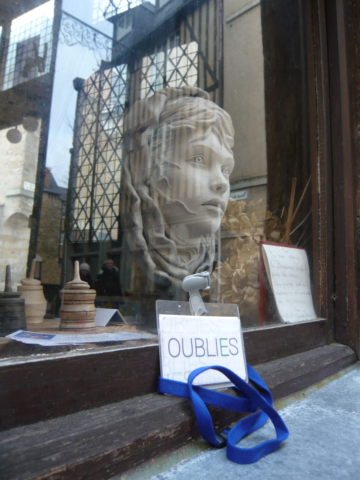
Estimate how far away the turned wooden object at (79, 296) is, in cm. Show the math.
Opposite edges: (77, 260), (77, 331)
True size ≈ 7.3 cm
Apparent size = 331 - 260 = 71 px
Focal length ≈ 390 px
Distance = focal length × true size / apparent size = 390 × 7.3 / 71 = 40.1 cm
